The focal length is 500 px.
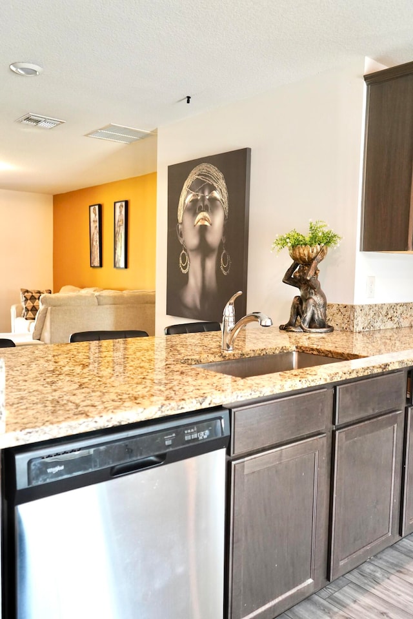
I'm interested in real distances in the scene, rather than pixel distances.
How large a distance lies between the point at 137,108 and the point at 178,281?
1358 millimetres

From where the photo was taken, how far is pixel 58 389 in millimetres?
1466

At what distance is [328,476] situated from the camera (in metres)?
1.86

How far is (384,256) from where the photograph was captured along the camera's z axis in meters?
3.09

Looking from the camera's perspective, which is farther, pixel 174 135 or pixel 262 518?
pixel 174 135

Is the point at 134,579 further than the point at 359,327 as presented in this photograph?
No

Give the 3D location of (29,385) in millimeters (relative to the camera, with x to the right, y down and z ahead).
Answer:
(-532, 230, 1502)

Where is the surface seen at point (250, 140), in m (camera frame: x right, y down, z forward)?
(0.31, -1.18, 3.48)

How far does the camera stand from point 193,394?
55.8 inches

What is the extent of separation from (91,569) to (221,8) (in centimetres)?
228

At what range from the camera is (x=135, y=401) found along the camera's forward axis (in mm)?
1327

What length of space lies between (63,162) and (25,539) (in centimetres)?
540

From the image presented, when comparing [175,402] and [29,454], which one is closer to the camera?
[29,454]

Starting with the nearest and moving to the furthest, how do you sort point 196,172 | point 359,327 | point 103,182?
point 359,327, point 196,172, point 103,182

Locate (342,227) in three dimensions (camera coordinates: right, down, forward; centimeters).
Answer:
(80, -49, 295)

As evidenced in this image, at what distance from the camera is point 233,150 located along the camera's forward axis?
3586mm

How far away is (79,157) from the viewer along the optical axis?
5.54m

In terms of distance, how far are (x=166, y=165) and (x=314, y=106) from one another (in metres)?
1.54

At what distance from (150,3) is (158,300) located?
2532 mm

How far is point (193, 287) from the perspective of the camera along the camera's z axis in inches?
156

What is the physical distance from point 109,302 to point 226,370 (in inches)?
152

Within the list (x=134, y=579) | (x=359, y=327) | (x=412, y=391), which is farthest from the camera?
(x=359, y=327)

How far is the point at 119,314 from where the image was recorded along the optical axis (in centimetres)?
596
